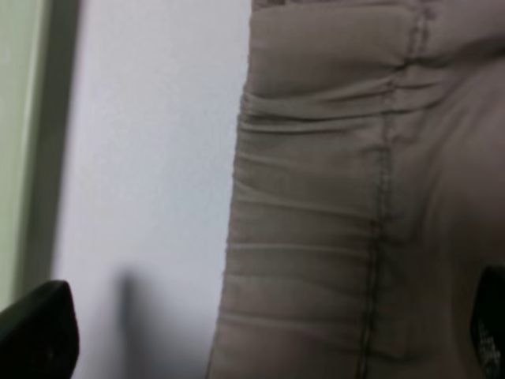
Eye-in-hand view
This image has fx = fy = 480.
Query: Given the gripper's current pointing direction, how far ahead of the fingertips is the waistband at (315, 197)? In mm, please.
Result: 12mm
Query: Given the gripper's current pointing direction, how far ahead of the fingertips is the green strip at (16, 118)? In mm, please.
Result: 33mm
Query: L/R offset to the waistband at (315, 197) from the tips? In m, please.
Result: 0.012m to the right
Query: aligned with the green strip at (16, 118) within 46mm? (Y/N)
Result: N
